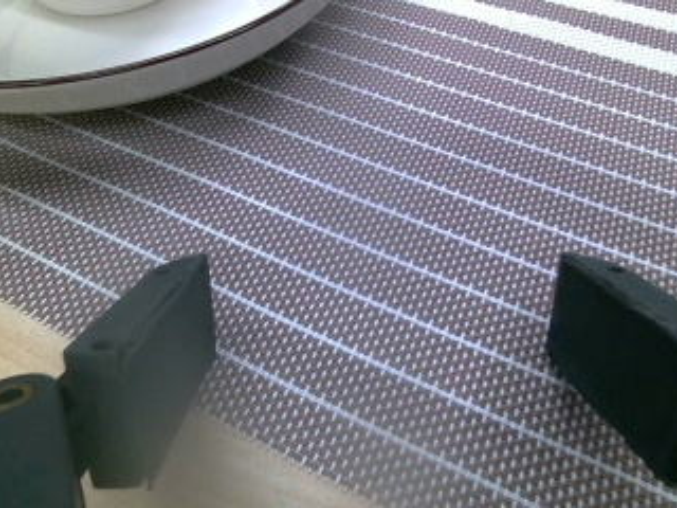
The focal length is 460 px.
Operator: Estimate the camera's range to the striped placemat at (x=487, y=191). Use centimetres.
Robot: 12.4 centimetres.
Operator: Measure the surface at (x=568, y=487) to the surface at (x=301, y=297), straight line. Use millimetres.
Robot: 68 millimetres.
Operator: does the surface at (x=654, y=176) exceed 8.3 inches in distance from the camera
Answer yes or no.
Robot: No.
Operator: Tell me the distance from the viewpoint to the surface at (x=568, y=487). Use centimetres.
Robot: 8.9 centimetres.
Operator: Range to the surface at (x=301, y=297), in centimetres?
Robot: 11.0 centimetres.
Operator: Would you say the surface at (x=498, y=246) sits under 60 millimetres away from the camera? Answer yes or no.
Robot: No.
